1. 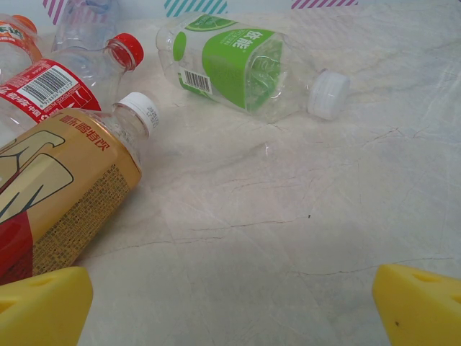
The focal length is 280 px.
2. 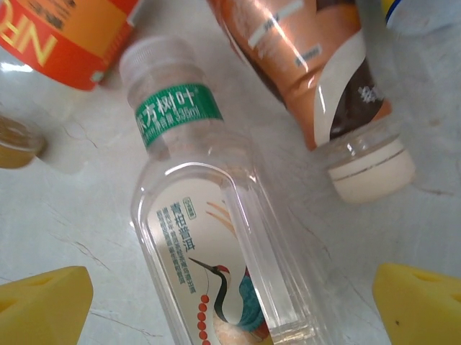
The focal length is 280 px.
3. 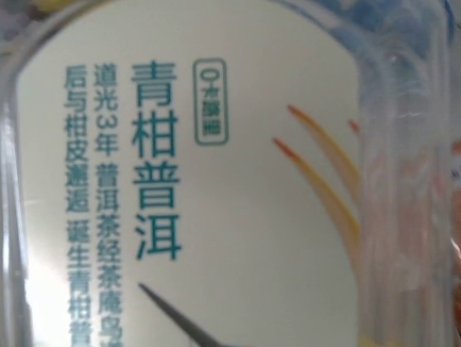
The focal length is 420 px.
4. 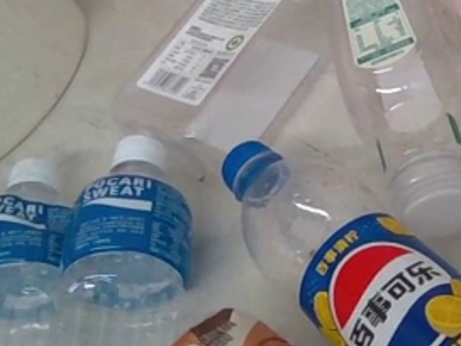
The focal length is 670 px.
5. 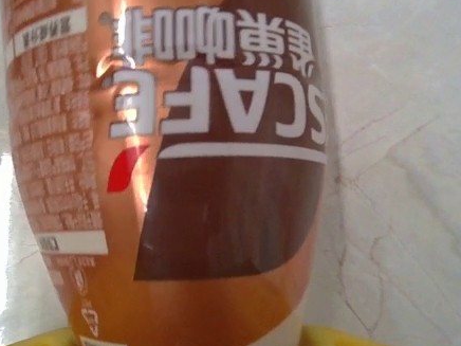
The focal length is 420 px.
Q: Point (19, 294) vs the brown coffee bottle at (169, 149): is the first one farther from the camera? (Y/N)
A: Y.
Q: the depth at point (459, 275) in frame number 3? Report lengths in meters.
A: 0.159 m.
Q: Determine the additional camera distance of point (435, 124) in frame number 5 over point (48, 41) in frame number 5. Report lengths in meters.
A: 0.063 m.
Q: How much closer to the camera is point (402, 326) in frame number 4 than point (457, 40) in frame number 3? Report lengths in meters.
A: 0.048 m.
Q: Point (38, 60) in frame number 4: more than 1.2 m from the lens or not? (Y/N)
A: N.
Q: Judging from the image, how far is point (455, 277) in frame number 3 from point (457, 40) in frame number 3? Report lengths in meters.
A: 0.186 m.
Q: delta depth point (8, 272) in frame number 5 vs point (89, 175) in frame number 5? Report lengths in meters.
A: 0.035 m.
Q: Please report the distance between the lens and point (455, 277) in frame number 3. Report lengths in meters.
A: 0.160 m.
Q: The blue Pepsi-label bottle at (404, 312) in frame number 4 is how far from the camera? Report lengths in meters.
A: 0.236 m.
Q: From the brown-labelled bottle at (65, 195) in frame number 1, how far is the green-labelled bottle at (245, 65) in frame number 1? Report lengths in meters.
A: 0.143 m.
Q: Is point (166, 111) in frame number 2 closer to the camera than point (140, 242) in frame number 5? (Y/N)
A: N.
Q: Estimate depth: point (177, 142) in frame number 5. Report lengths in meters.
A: 0.062 m.
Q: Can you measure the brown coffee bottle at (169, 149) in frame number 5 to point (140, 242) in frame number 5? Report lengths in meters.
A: 0.015 m.
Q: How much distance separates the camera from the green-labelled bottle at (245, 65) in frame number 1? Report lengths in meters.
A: 0.203 m.
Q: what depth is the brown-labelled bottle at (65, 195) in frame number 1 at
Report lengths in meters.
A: 0.140 m.
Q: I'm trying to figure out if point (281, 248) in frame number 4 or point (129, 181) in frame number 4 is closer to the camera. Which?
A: Point (281, 248) in frame number 4.
